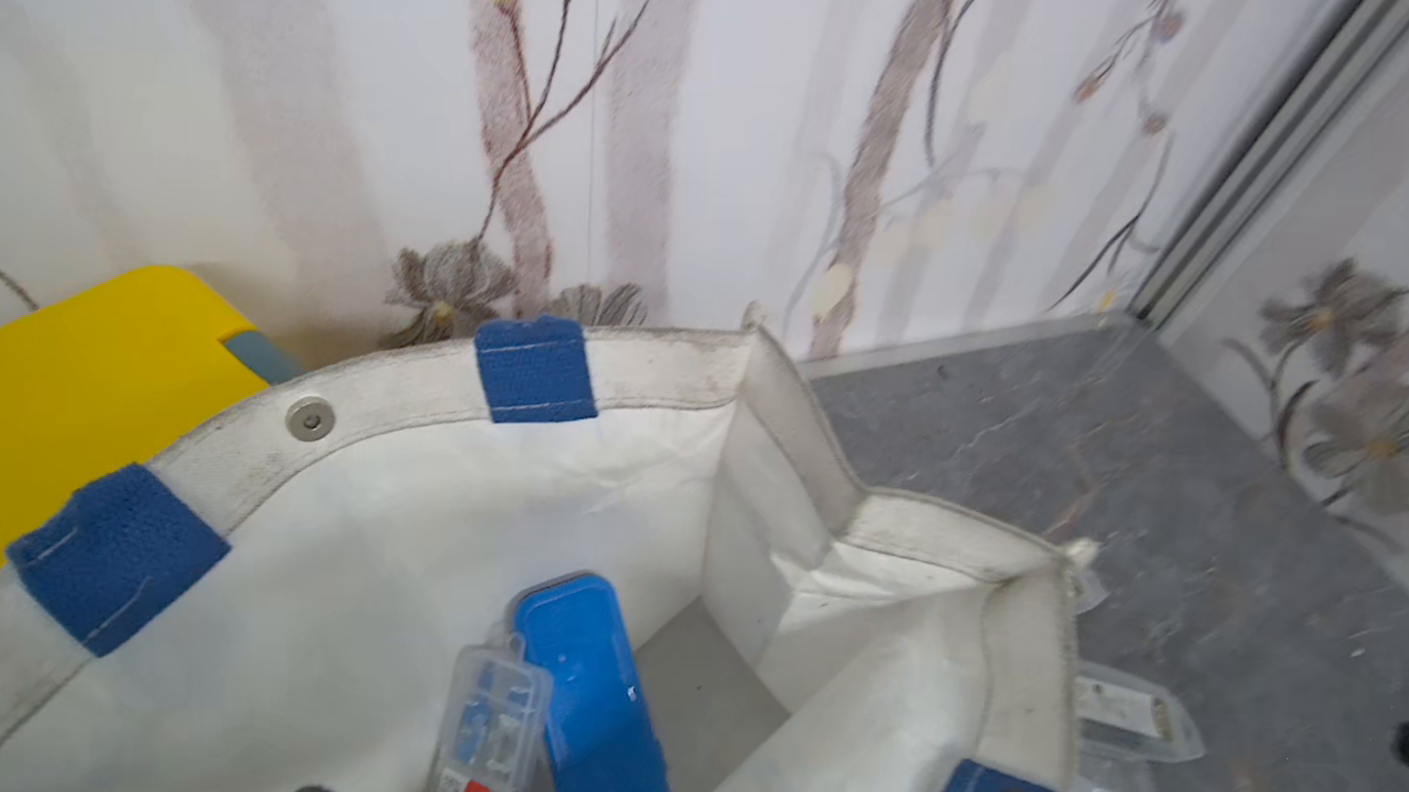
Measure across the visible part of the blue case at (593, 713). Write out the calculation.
Actual size ≈ 4.6 cm
Edge pixels: (545, 726), (645, 700)
Size in pixels = √((645 − 545)² + (726 − 700)²) = 103 px
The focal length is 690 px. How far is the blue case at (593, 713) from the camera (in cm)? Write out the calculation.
Depth = focal length × actual size ÷ size in pixels = 690 × 4.6 ÷ 103 = 30.8 cm
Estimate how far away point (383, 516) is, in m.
0.261
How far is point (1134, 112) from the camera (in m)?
0.536
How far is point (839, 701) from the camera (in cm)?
23.4
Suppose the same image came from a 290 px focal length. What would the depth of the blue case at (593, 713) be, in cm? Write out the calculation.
Depth = focal length × actual size ÷ size in pixels = 290 × 4.6 ÷ 103 = 13.0 cm
